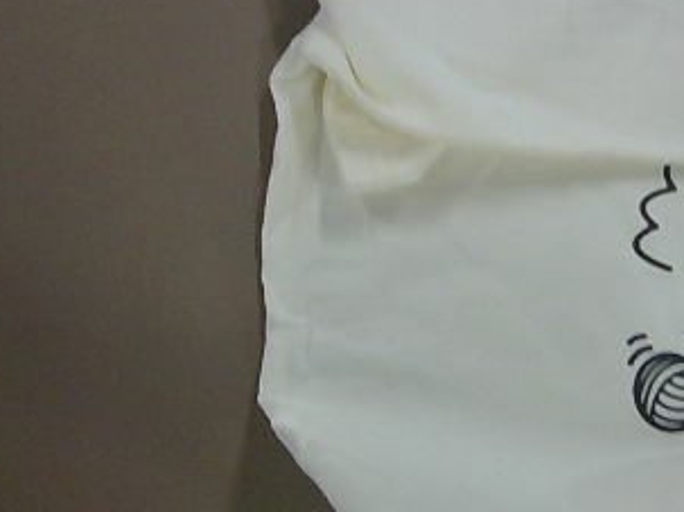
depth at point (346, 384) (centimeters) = 35.5
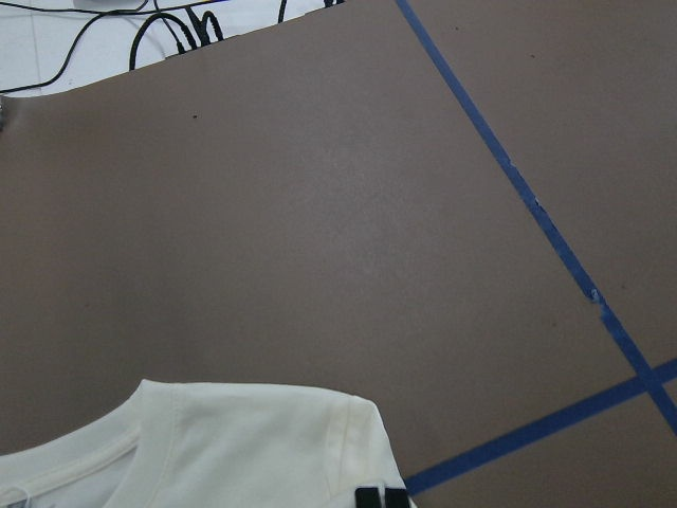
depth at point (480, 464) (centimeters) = 28.5
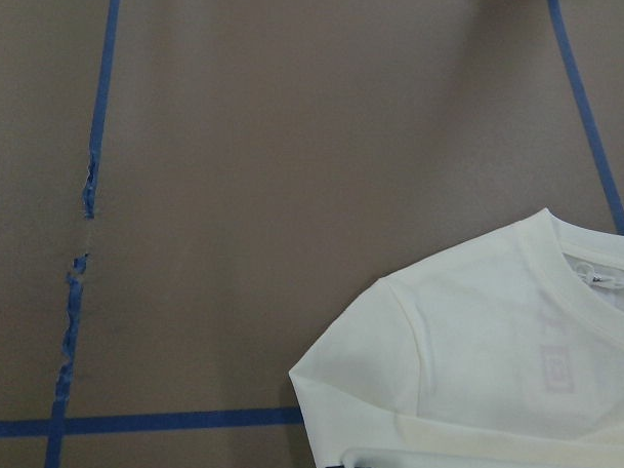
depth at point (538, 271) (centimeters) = 32.6
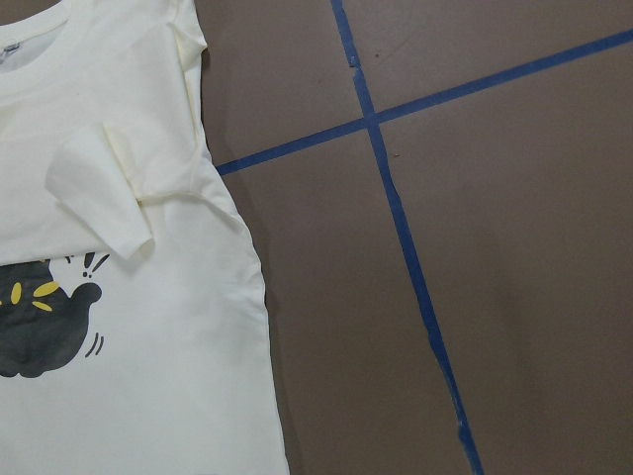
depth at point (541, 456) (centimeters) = 30.9
